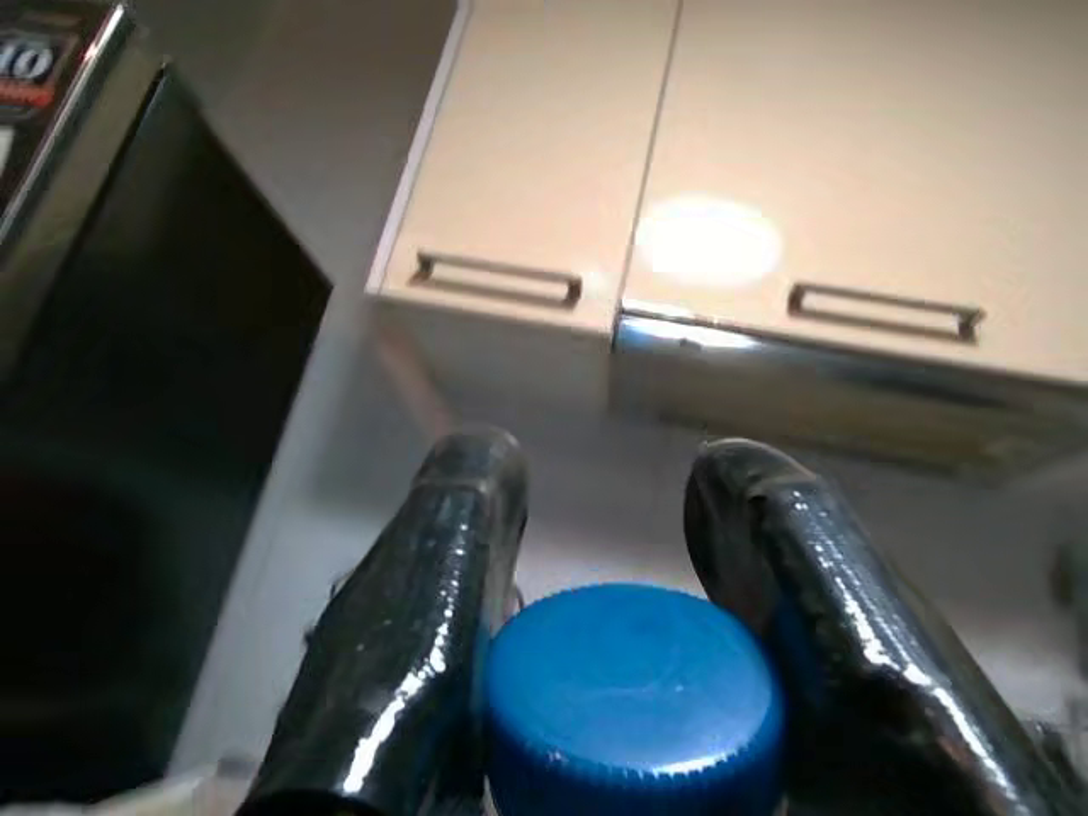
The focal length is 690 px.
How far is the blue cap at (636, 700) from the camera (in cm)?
6.1
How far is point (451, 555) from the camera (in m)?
0.06
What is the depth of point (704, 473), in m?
0.09
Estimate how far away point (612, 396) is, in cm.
100.8
